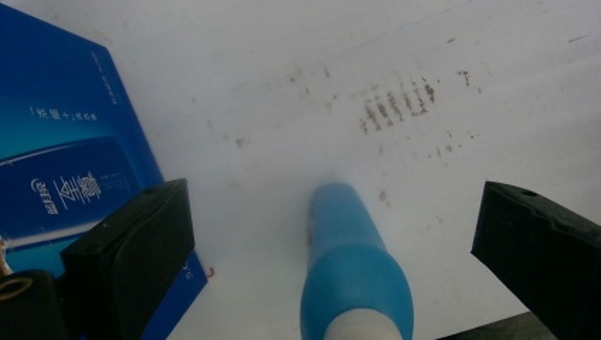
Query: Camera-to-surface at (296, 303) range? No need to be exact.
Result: Its depth is about 315 millimeters.
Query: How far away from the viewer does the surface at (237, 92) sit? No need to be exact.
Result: It's about 285 millimeters away.
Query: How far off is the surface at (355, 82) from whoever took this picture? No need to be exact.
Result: Roughly 279 millimeters.
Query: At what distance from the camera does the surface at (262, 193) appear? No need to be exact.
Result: Looks like 298 millimeters.
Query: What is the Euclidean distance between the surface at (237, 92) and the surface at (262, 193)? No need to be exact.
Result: 98 millimeters or so.
